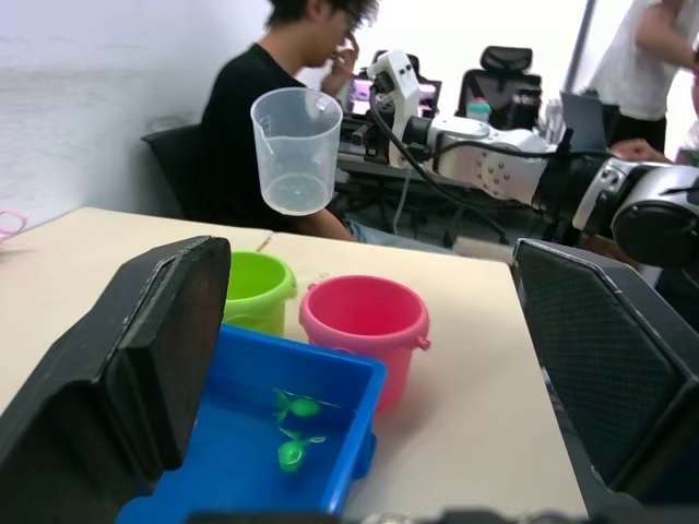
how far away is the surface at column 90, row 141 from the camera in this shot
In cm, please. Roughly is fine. 79 cm.
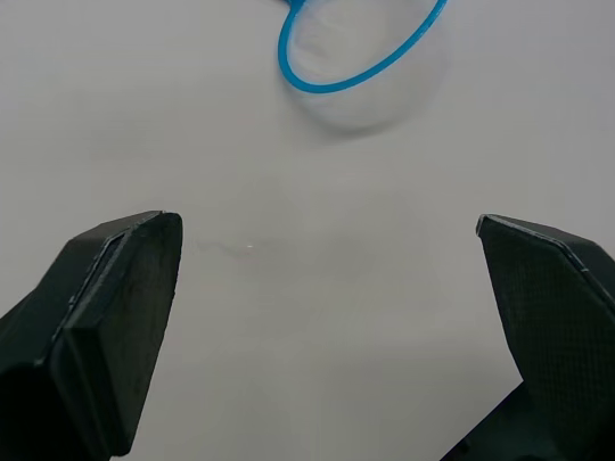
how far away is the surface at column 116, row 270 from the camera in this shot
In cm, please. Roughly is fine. 7 cm.
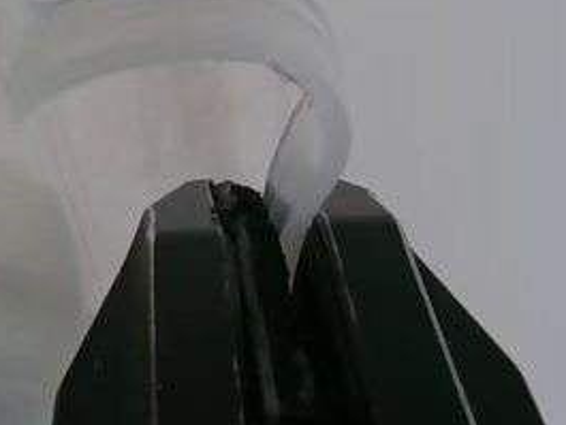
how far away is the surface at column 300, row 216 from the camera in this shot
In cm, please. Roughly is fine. 8 cm.
